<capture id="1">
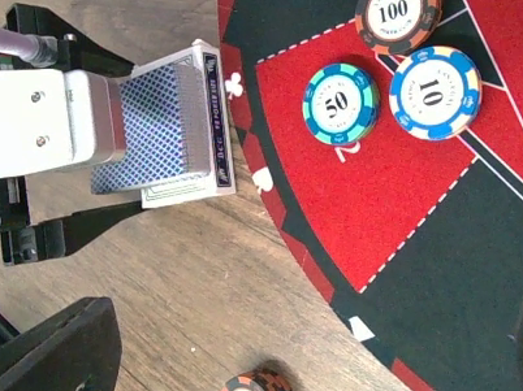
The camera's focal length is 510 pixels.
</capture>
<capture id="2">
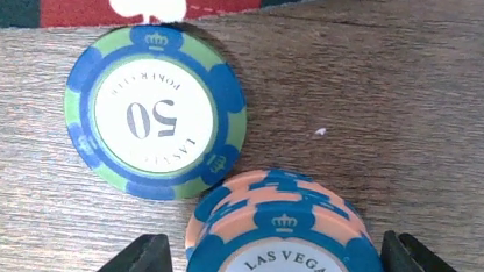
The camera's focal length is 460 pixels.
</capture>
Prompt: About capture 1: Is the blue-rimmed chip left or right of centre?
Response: Right.

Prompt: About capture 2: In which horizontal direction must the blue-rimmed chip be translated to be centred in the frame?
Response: Right.

